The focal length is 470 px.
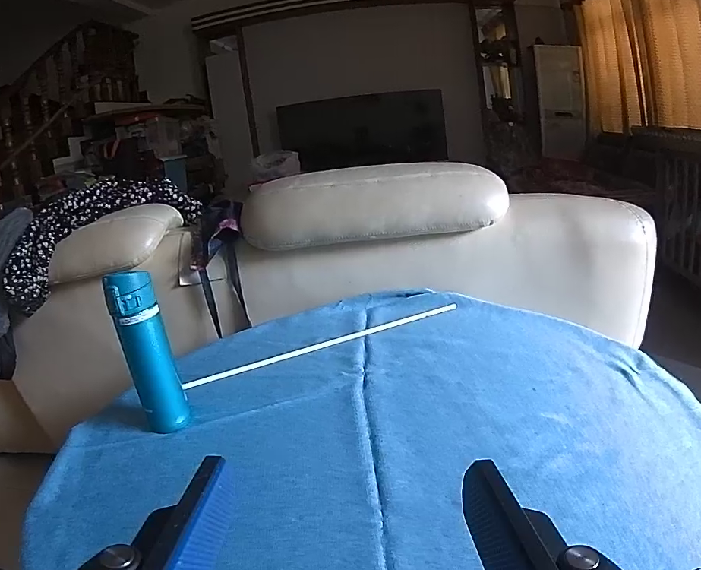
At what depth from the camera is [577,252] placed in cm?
86.5

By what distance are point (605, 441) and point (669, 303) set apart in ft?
7.23

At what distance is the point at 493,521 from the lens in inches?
3.61

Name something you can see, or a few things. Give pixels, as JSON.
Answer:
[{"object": "cloth", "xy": [489, 451]}]

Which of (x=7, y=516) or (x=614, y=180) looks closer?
(x=7, y=516)

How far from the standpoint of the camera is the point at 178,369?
748 millimetres

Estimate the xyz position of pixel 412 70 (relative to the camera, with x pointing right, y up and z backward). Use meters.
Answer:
(0.636, 2.251, -4.479)

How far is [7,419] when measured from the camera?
4.126 feet

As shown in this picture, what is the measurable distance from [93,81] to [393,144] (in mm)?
3015

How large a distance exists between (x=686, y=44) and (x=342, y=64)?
328.7 cm

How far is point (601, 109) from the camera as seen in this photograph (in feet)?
12.31

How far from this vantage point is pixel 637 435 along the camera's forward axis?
17.96 inches

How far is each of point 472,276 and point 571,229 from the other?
0.23m

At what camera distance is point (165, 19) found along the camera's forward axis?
4.28m

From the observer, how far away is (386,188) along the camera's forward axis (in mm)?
869

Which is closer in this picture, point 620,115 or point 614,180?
point 614,180

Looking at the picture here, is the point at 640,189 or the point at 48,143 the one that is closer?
the point at 640,189

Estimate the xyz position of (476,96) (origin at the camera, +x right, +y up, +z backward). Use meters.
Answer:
(1.316, 2.007, -4.524)
